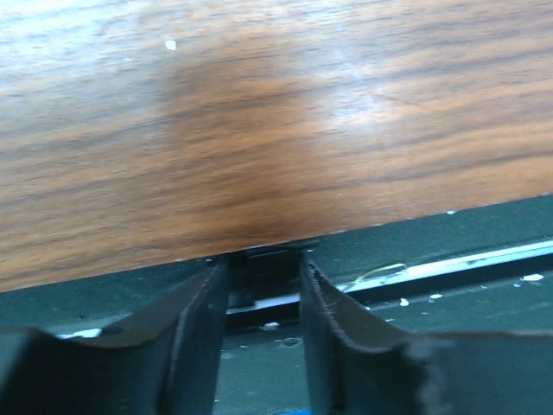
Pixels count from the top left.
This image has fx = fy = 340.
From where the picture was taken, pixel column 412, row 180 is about 4.7 in away.
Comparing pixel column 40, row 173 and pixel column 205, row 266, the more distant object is pixel column 205, row 266.
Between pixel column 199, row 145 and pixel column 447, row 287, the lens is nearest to pixel column 199, row 145.
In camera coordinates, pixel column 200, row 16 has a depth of 3.6 in.
